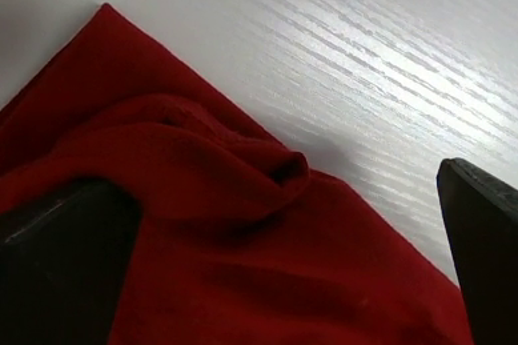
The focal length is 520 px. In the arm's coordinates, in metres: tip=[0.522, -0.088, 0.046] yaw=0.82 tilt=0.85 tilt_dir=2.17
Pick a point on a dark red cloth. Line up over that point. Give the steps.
Dark red cloth: pixel (277, 304)
Going straight down, the gripper lands at: (281, 161)
Offset right in the image ≈ 0.000 m
Offset up in the image ≈ -0.050 m
Image right, in the arm's axes = (cos(yaw), sin(yaw)) = (cos(0.82), sin(0.82)) = (0.682, 0.731)
Image up, in the arm's axes = (-sin(yaw), cos(yaw)) = (-0.731, 0.682)
Move = offset right × image right + offset up × image up = 0.000 × (0.682, 0.731) + (-0.050) × (-0.731, 0.682) = (0.037, -0.034) m
New position = tip + move = (0.522, -0.088) + (0.037, -0.034) = (0.559, -0.122) m
Distance to move = √(0.037² + (-0.034)²) = 0.050 m
Lined up to begin with (within 0.02 m)? 0.050 ≥ 0.02, so no
